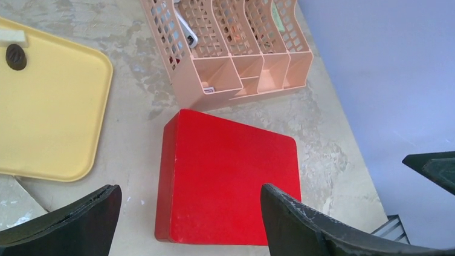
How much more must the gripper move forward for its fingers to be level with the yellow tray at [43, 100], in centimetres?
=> approximately 22.0 cm
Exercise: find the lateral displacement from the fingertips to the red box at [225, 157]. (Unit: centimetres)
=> 4.2 cm to the right
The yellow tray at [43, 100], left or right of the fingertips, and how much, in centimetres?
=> 22.4 cm to the left
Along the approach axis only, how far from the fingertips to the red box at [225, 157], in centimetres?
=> approximately 18.5 cm
